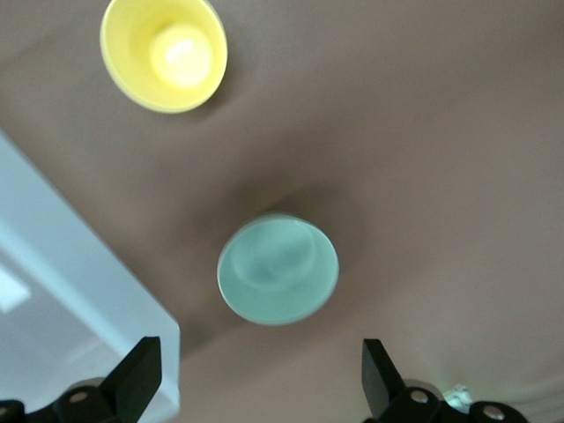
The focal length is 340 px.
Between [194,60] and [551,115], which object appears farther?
[551,115]

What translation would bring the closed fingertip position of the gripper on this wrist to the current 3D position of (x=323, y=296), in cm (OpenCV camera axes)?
(5.1, 2.2, 19.0)

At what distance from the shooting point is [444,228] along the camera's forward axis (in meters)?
0.40

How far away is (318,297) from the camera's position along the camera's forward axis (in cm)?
36.1

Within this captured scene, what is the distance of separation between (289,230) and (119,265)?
0.18 meters

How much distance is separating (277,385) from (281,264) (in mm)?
185

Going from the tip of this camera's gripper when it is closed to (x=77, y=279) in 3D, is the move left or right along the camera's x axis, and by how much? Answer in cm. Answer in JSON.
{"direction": "left", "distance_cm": 15.6}

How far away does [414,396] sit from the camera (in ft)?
0.34

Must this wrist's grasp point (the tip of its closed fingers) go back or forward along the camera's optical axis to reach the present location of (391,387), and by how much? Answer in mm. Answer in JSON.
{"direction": "back", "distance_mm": 51}

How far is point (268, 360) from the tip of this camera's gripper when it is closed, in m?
0.30

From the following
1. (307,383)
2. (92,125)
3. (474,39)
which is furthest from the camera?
(307,383)

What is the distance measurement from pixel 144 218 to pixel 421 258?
31.8cm

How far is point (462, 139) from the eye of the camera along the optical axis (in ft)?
1.19

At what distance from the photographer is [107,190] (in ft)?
1.06

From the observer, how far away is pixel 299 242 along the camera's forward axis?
37.7 centimetres

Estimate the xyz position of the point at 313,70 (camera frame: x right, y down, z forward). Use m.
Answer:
(0.026, -0.132, 0.312)

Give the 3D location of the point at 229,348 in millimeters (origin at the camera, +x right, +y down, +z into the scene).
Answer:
(-68, 163, 417)

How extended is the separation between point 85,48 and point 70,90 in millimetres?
37

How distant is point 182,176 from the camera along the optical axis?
32.9cm

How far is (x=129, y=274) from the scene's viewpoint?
0.35 metres

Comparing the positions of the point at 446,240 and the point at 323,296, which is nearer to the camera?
the point at 323,296

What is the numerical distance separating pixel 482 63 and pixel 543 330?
1.332ft

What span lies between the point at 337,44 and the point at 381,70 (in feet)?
0.16

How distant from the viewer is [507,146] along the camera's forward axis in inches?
14.77

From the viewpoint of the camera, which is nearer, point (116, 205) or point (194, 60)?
point (194, 60)

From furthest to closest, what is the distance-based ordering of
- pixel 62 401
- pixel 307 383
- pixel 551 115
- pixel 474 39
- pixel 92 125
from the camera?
pixel 307 383
pixel 551 115
pixel 474 39
pixel 92 125
pixel 62 401

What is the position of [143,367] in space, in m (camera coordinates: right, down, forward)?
(-0.055, 0.058, 0.131)
